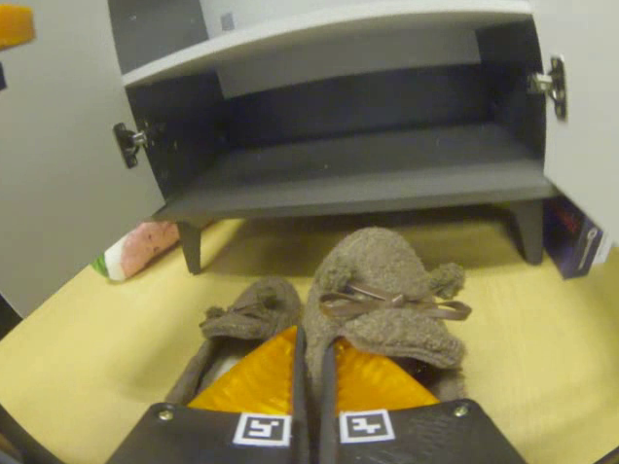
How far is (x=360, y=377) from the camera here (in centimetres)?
10.5

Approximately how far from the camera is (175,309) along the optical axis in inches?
14.24

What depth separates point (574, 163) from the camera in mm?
181

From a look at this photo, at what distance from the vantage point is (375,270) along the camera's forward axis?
0.16 meters

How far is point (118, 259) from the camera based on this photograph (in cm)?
40.4

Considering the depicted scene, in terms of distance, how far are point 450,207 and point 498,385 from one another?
1.062 feet

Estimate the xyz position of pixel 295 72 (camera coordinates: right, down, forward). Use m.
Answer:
(-0.025, -0.316, 0.482)

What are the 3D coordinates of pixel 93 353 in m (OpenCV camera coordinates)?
(-0.270, 0.185, 0.299)

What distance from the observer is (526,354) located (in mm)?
215

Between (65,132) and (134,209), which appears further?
(134,209)

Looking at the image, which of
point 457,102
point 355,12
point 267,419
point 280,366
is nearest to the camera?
point 267,419

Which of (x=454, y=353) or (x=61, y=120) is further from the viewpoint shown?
(x=61, y=120)

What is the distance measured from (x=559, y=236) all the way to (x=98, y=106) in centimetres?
55.8

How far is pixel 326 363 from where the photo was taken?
115 mm

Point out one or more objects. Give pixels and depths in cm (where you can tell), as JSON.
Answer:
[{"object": "taller brown shoe", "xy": [387, 299], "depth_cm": 14.6}, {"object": "wooden floor", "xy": [562, 368]}]

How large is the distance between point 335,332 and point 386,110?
0.47m

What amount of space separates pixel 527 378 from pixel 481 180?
22.1cm

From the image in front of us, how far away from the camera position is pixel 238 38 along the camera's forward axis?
230mm
